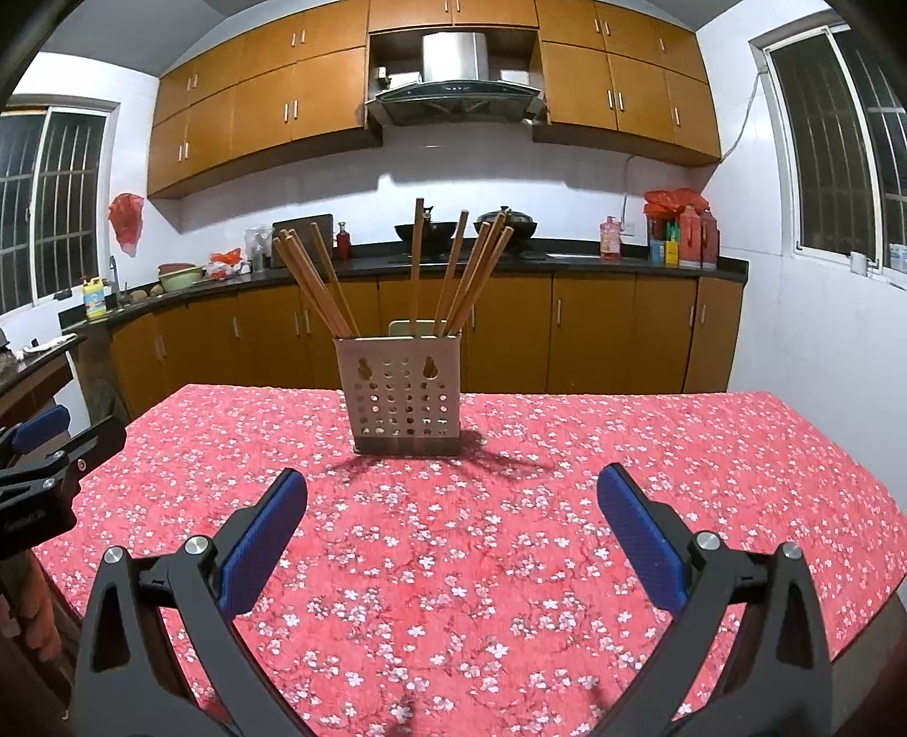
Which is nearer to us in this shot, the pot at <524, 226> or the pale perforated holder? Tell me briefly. The nearer one is the pale perforated holder.
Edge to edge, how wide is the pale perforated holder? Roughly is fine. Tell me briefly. Around 13 centimetres across.
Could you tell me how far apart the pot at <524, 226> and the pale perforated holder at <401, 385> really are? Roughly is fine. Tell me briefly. Around 143 centimetres, point to point.
